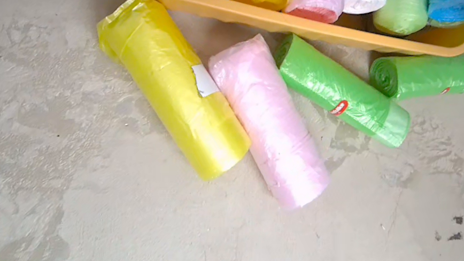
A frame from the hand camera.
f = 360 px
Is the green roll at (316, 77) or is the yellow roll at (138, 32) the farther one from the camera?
The green roll
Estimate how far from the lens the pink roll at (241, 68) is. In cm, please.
Approximately 28.0cm
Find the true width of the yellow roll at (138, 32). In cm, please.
Approximately 4.5cm
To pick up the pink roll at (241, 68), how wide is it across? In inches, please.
Approximately 1.7in
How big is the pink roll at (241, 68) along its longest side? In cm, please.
Approximately 13.2cm
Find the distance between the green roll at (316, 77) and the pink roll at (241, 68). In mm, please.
Approximately 70mm
